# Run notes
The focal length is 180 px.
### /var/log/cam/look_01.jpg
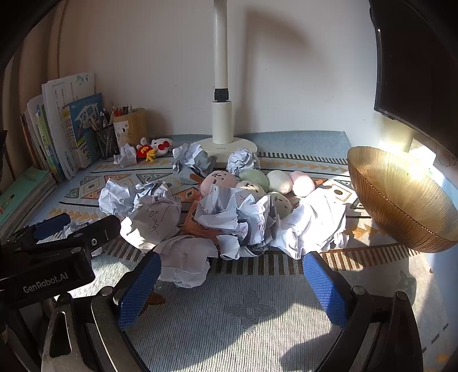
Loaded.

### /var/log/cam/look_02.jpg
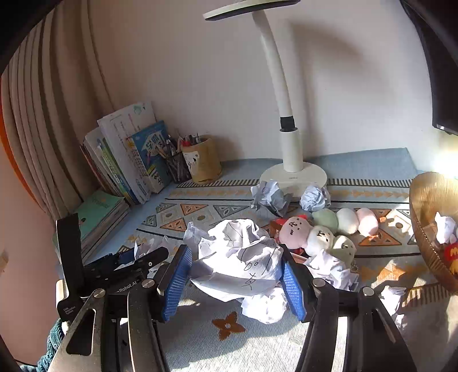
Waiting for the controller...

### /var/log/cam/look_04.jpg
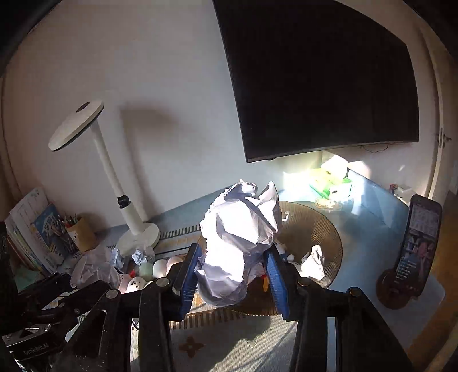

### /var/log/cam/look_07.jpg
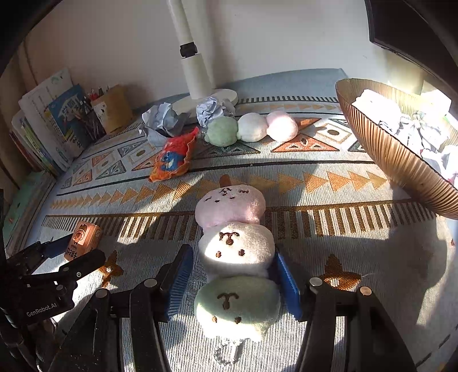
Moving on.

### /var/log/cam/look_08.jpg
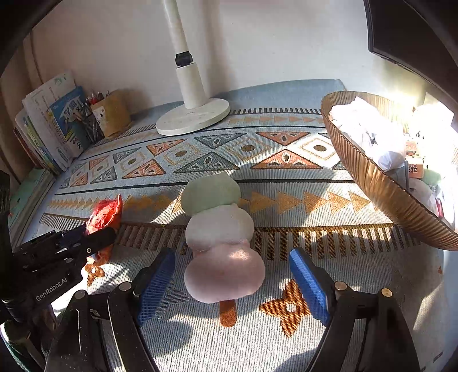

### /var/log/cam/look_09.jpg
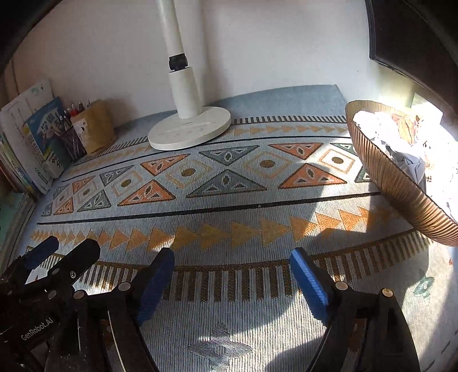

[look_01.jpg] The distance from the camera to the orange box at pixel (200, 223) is 14.8 cm.
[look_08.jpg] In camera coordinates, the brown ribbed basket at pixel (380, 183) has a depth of 8.3 cm.
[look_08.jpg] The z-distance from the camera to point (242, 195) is 17.6 cm.
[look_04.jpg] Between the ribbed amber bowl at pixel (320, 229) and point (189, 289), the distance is 30.6 cm.
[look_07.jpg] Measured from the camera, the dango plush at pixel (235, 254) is 9.7 cm away.
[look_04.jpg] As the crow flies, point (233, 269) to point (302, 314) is 4.6 cm.
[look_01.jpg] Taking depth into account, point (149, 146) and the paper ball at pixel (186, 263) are 33.6 cm apart.
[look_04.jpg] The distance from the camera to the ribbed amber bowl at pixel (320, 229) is 31.6 cm.
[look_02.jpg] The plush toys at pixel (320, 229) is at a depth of 21.0 cm.
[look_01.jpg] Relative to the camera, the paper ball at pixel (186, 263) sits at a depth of 13.2 cm.
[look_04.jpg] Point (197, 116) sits 43.1 cm from the camera.
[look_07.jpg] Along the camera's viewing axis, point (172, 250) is 13.9 cm out.
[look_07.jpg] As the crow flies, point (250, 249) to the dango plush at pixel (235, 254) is 0.9 cm.
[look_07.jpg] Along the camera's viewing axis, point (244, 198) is 12.1 cm out.
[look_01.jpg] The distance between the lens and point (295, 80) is 33.7 cm.
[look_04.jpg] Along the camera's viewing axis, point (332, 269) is 22.6 cm out.
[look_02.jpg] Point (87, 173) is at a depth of 51.7 cm.
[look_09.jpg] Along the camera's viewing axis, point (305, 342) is 8.4 cm out.
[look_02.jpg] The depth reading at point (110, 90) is 50.8 cm.
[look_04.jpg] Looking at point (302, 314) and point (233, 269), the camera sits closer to point (302, 314).
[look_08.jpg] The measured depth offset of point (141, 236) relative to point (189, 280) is 6.2 cm.
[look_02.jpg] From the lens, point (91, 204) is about 47.2 cm away.
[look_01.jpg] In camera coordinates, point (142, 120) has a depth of 36.8 cm.
